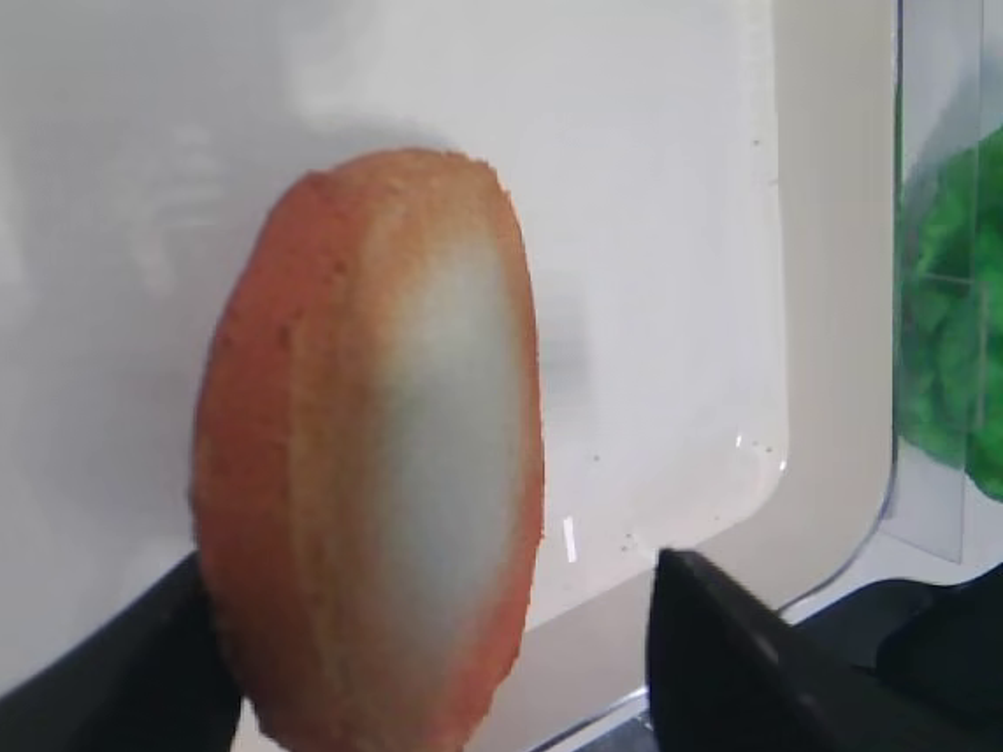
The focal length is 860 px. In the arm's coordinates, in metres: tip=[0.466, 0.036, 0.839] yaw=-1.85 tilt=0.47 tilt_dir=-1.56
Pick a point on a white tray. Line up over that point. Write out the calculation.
White tray: at (86, 159)
Where the gripper would land: (450, 581)
Error right in the picture: about -0.037 m
Error up in the picture: about 0.057 m
Picture right, in the arm's axes = (cos(yaw), sin(yaw)) = (cos(-1.85), sin(-1.85)) = (-0.276, -0.961)
Picture up, in the arm's axes = (-sin(yaw), cos(yaw)) = (0.961, -0.276)
Move = error right * picture right + error up * picture up = -0.037 * (-0.276, -0.961) + 0.057 * (0.961, -0.276) = (0.065, 0.020) m
Goal = tip + move = (0.466, 0.036) + (0.065, 0.020) = (0.531, 0.056) m
Distance to move = sqrt(0.065^2 + 0.020^2) = 0.068 m
Already lined up (within 0.02 m)? 0.068 >= 0.02, so no
